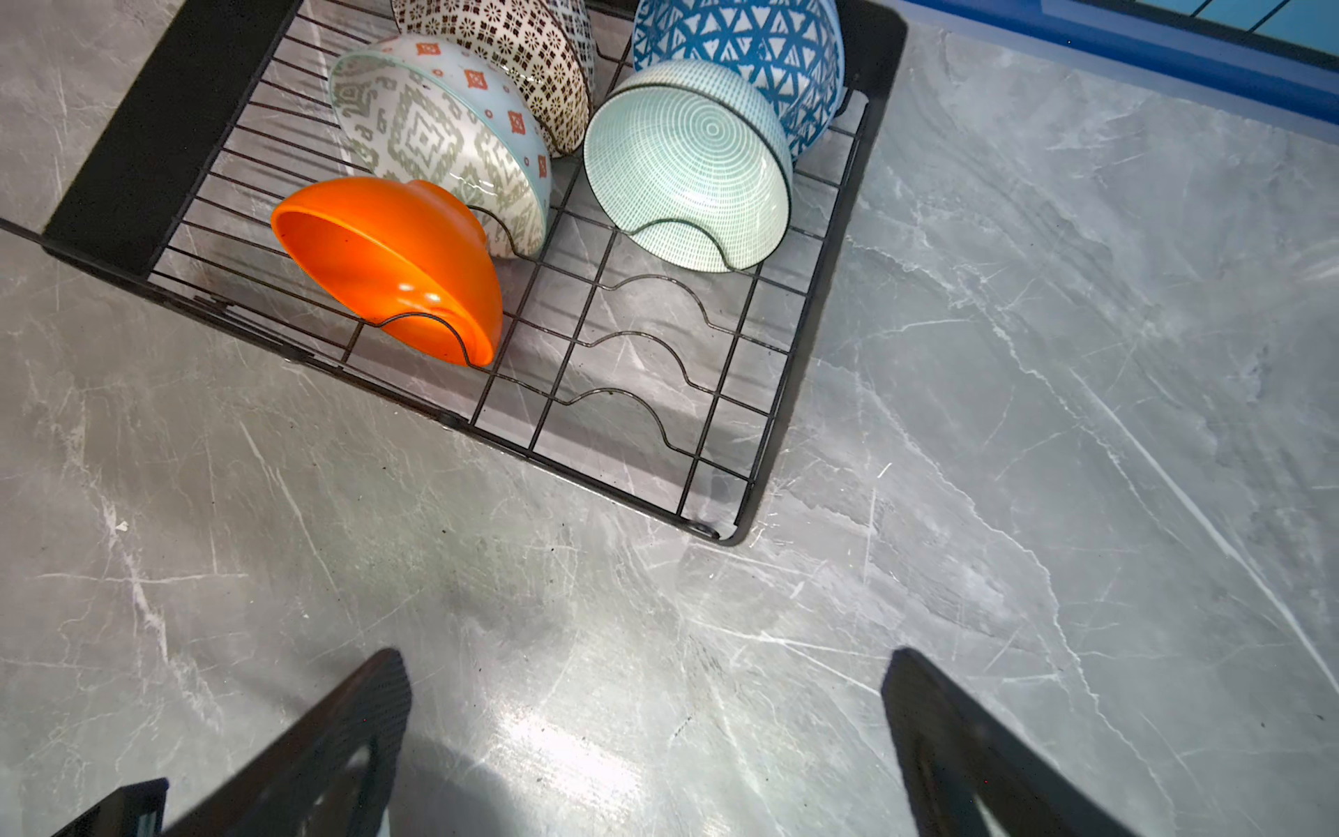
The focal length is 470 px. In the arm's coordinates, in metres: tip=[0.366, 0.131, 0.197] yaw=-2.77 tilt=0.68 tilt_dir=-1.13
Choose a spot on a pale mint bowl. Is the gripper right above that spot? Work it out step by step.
Pale mint bowl: at (684, 159)
Spot straight below the gripper: (667, 568)
Gap right in the picture ≈ 0.013 m
Gap up in the picture ≈ 0.210 m
Picture right, in the arm's axes = (cos(yaw), sin(yaw)) = (cos(-2.77), sin(-2.77)) = (-0.932, -0.363)
Picture up, in the arm's axes = (-sin(yaw), cos(yaw)) = (0.363, -0.932)
Move = gap right · picture right + gap up · picture up = 0.013 · (-0.932, -0.363) + 0.210 · (0.363, -0.932) = (0.064, -0.200) m
Target = tip + move = (0.366, 0.131) + (0.064, -0.200) = (0.430, -0.069) m
Distance to move = √(0.064² + (-0.200)²) = 0.210 m
Lined up (within 0.02 m)? 0.210 ≥ 0.02, so no
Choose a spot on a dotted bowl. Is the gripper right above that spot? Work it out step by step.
Dotted bowl: at (522, 44)
Spot straight below the gripper: (667, 568)
Gap right in the picture ≈ -0.066 m
Gap up in the picture ≈ 0.241 m
Picture right, in the arm's axes = (cos(yaw), sin(yaw)) = (cos(-2.77), sin(-2.77)) = (-0.932, -0.363)
Picture up, in the arm's axes = (-sin(yaw), cos(yaw)) = (0.363, -0.932)
Move = gap right · picture right + gap up · picture up = -0.066 · (-0.932, -0.363) + 0.241 · (0.363, -0.932) = (0.149, -0.201) m
Target = tip + move = (0.366, 0.131) + (0.149, -0.201) = (0.515, -0.070) m
Distance to move = √(0.149² + (-0.201)²) = 0.250 m
Lined up (within 0.02 m)? 0.250 ≥ 0.02, so no
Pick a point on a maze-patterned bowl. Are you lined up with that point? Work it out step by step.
Maze-patterned bowl: at (434, 138)
Spot straight below the gripper: (667, 568)
Gap right in the picture ≈ -0.137 m
Gap up in the picture ≈ 0.239 m
Picture right, in the arm's axes = (cos(yaw), sin(yaw)) = (cos(-2.77), sin(-2.77)) = (-0.932, -0.363)
Picture up, in the arm's axes = (-sin(yaw), cos(yaw)) = (0.363, -0.932)
Move = gap right · picture right + gap up · picture up = -0.137 · (-0.932, -0.363) + 0.239 · (0.363, -0.932) = (0.214, -0.173) m
Target = tip + move = (0.366, 0.131) + (0.214, -0.173) = (0.580, -0.042) m
Distance to move = √(0.214² + (-0.173)²) = 0.275 m
Lined up (within 0.02 m)? 0.275 ≥ 0.02, so no
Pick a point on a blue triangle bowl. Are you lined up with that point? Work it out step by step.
Blue triangle bowl: at (754, 35)
Spot straight below the gripper: (667, 568)
Gap right in the picture ≈ 0.049 m
Gap up in the picture ≈ 0.250 m
Picture right, in the arm's axes = (cos(yaw), sin(yaw)) = (cos(-2.77), sin(-2.77)) = (-0.932, -0.363)
Picture up, in the arm's axes = (-sin(yaw), cos(yaw)) = (0.363, -0.932)
Move = gap right · picture right + gap up · picture up = 0.049 · (-0.932, -0.363) + 0.250 · (0.363, -0.932) = (0.045, -0.251) m
Target = tip + move = (0.366, 0.131) + (0.045, -0.251) = (0.411, -0.120) m
Distance to move = √(0.045² + (-0.251)²) = 0.255 m
Lined up (within 0.02 m)? 0.255 ≥ 0.02, so no
